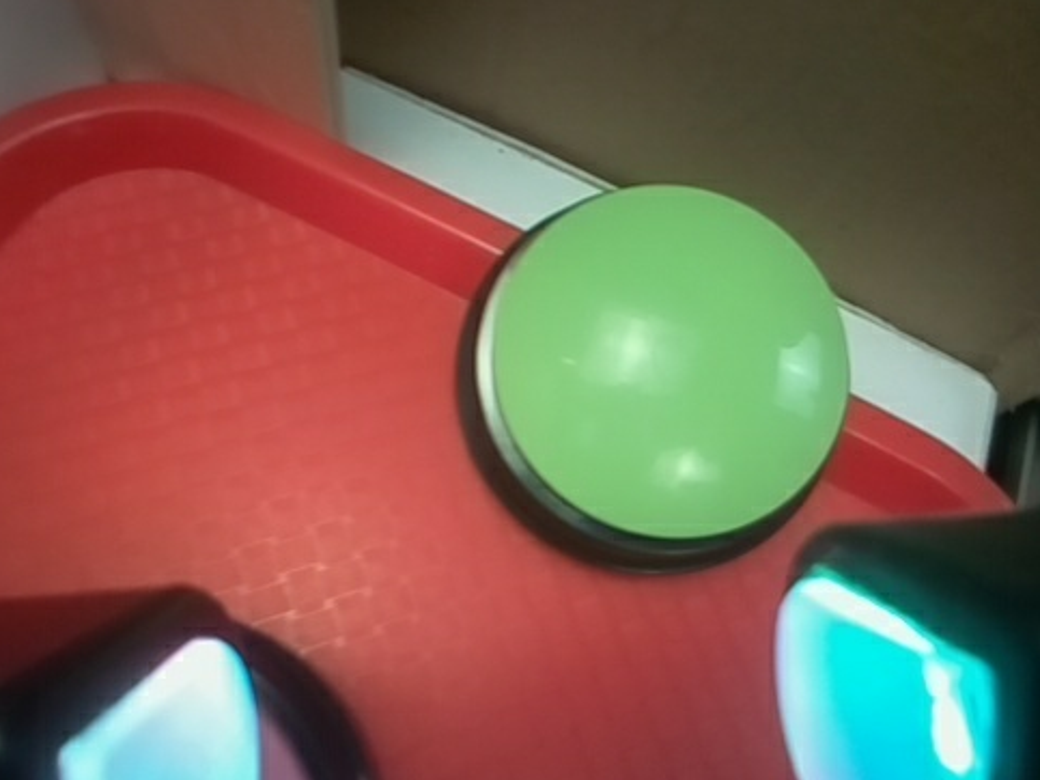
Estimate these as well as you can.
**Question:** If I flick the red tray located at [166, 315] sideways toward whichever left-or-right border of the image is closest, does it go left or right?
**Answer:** Left.

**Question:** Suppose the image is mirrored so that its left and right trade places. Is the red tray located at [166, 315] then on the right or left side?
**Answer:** Right.

